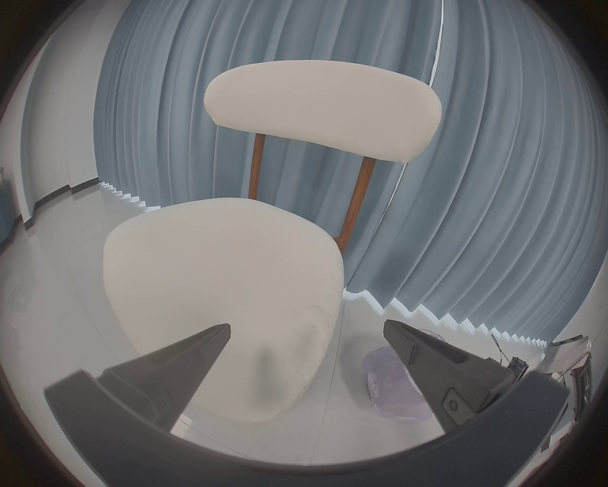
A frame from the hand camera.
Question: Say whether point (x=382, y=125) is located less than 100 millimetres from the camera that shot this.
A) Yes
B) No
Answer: B)

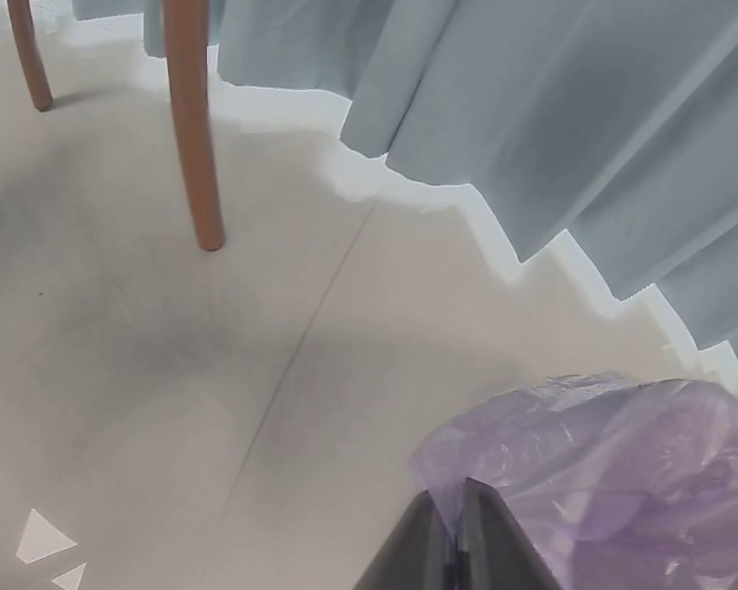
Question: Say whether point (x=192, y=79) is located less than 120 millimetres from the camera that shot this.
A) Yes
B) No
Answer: B)

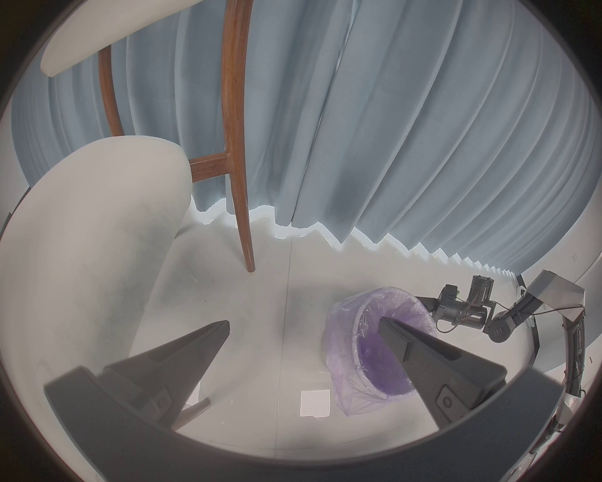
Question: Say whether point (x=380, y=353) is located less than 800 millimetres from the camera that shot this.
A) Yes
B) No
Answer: A)

